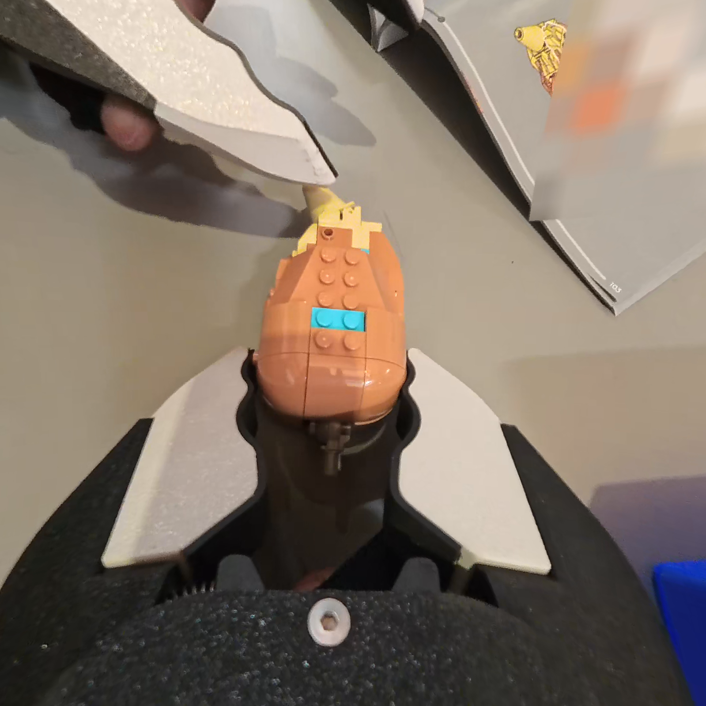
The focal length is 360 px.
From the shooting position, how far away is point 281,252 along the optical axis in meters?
0.164

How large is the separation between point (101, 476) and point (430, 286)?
0.139m

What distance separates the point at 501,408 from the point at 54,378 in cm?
18.7

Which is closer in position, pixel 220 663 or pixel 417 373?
pixel 220 663

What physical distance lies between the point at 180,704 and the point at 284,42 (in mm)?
260

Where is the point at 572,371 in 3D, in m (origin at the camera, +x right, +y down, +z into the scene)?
(0.092, 0.009, 0.157)

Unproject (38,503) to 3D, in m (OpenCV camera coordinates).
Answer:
(-0.122, 0.058, 0.127)

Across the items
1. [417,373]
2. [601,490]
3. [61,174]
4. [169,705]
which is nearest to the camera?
[169,705]

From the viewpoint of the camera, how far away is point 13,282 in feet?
0.493

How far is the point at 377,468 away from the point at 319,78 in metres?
0.196

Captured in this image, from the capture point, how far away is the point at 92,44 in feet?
0.292

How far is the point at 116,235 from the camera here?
16.0 centimetres

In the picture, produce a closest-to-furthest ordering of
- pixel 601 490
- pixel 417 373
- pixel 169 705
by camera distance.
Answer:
pixel 169 705 → pixel 417 373 → pixel 601 490

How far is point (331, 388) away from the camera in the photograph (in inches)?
3.95

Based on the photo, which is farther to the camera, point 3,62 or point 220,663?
point 3,62

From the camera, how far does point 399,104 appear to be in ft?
0.625

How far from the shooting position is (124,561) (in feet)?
0.183

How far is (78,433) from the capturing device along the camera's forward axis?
135 millimetres

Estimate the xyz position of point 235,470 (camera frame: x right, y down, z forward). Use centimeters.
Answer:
(-2.5, 2.6, 7.4)

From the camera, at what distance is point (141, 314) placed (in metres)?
0.151

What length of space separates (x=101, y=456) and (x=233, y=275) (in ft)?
0.304

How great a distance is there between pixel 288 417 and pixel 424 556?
0.187 ft

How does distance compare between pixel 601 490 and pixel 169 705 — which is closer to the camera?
pixel 169 705
